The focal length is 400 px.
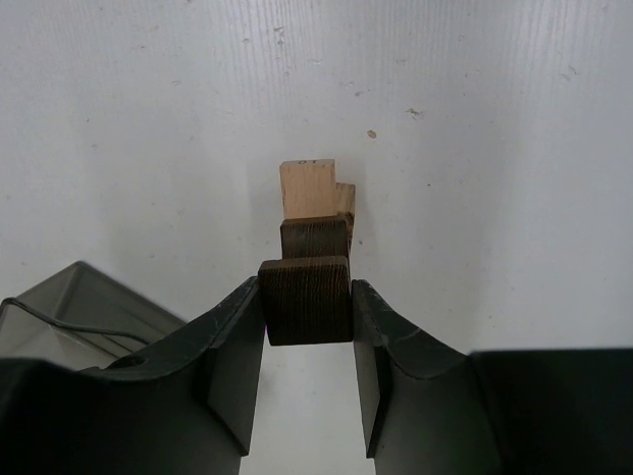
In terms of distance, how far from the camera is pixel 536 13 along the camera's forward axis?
20.9 cm

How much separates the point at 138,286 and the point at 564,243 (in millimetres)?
296

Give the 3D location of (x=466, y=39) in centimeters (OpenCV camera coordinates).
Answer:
(8.2, -10.8, 21.6)

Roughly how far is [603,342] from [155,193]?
33.0cm

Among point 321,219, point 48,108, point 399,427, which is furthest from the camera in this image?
point 48,108

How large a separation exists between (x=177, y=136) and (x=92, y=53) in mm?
66

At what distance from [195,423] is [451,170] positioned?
0.21 m

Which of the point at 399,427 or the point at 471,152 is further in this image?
the point at 471,152

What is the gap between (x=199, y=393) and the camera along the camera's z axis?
0.07m

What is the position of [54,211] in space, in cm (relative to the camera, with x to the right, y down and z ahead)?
(-18.2, -1.8, 27.8)

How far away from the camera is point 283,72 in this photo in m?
0.23

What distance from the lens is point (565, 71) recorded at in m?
0.22

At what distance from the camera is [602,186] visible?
238mm

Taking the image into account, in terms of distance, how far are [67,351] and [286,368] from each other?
180 millimetres

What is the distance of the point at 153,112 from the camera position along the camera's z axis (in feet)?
0.81

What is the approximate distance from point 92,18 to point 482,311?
0.30 metres

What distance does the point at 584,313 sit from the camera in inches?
10.63

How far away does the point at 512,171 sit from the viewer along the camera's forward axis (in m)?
0.24

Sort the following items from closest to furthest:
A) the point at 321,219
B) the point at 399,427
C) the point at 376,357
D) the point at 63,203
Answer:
1. the point at 399,427
2. the point at 376,357
3. the point at 321,219
4. the point at 63,203

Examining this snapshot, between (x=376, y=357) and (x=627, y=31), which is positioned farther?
(x=627, y=31)

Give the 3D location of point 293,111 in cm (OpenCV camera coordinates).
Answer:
(-1.4, -7.5, 23.9)

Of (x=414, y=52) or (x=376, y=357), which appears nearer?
(x=376, y=357)

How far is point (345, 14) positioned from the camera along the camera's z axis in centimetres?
21.7
